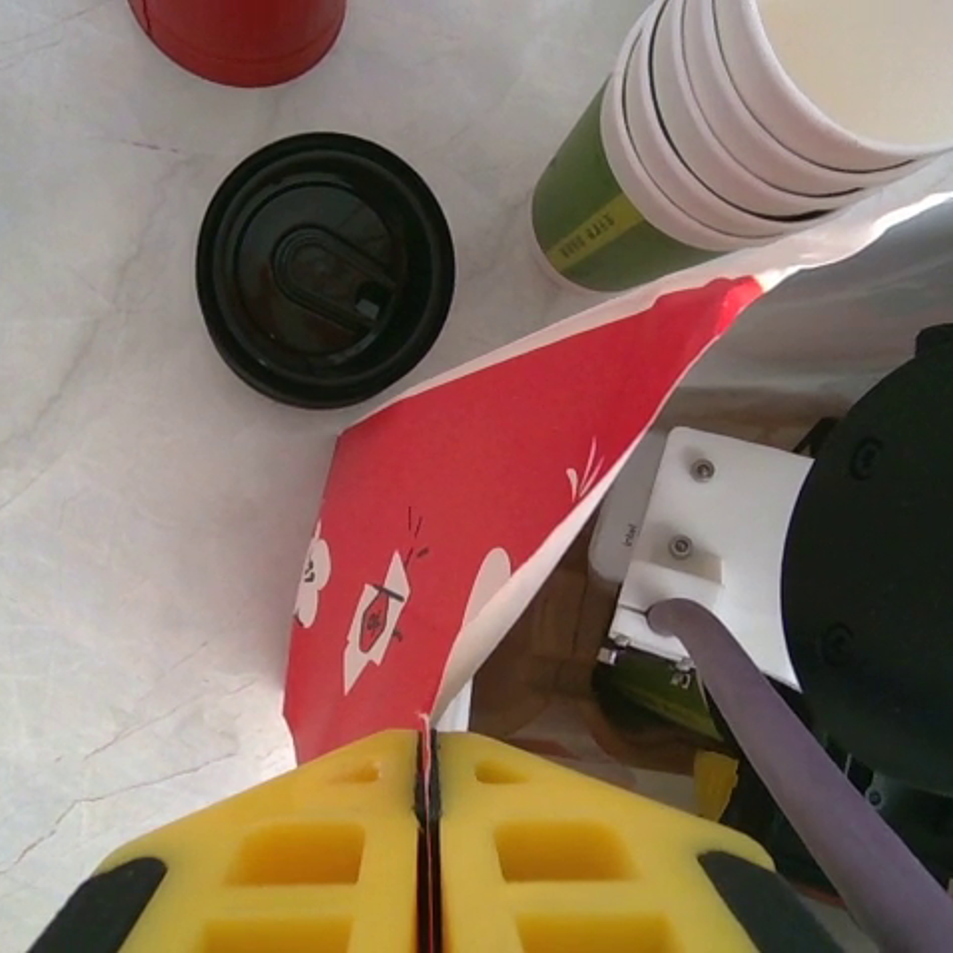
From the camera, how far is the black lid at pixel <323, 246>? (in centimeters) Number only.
28

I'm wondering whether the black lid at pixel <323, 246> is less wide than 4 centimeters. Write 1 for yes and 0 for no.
0

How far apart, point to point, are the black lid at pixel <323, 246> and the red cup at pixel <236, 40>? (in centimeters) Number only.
9

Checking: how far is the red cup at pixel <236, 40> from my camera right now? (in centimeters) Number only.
30

